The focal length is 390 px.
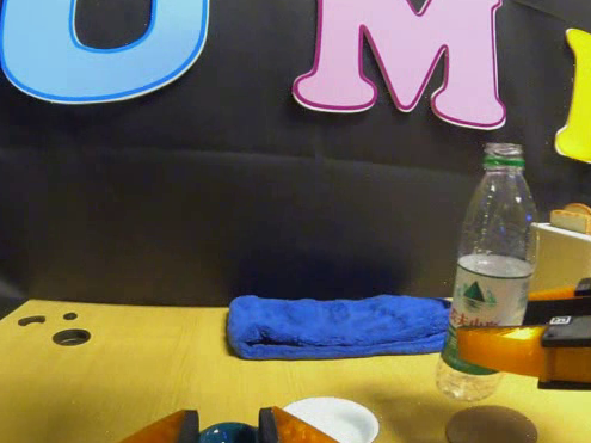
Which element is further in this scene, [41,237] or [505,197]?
[41,237]

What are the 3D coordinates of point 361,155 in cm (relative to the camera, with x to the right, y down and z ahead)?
(9.5, -10.5, 54.0)

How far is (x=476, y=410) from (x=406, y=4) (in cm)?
58.8

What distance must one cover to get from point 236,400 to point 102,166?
14.86 inches

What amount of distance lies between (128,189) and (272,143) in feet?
0.688

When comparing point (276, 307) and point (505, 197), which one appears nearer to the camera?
point (505, 197)

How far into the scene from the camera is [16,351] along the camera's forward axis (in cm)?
37.5

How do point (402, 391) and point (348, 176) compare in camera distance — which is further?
point (348, 176)

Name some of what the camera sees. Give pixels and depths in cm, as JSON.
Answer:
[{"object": "folded blue towel", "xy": [338, 326], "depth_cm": 53.5}, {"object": "round brown coaster", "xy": [491, 432], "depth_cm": 27.6}, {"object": "table", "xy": [29, 398], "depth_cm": 28.3}]

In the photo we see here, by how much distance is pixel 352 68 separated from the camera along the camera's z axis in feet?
1.603

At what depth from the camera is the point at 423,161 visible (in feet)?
1.842

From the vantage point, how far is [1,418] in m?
0.235

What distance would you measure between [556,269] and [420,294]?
0.905 ft

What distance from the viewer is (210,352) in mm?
462

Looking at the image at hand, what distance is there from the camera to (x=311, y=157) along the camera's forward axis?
1.730ft

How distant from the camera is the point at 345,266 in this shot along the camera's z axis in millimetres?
607

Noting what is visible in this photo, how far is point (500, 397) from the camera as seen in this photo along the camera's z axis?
0.345 meters

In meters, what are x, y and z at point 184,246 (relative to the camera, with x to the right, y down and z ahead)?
(-0.162, 0.041, 0.550)
